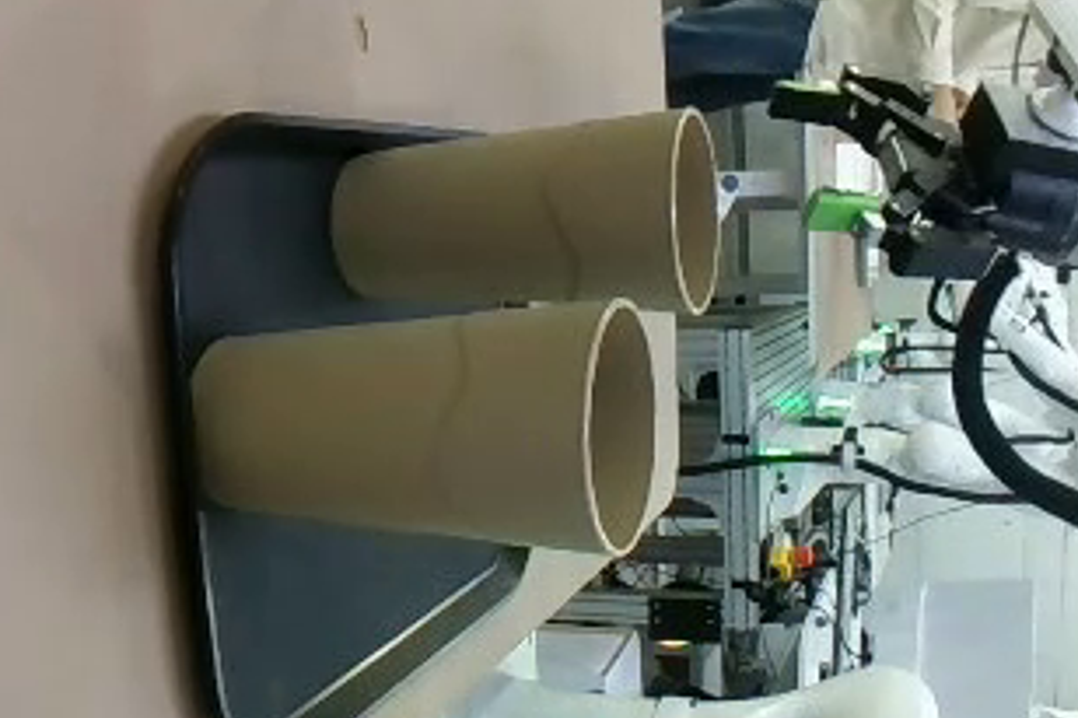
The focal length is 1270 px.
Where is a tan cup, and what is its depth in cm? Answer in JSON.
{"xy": [586, 208], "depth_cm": 48.2}
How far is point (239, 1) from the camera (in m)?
0.470
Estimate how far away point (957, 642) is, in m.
2.439
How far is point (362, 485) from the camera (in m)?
0.417
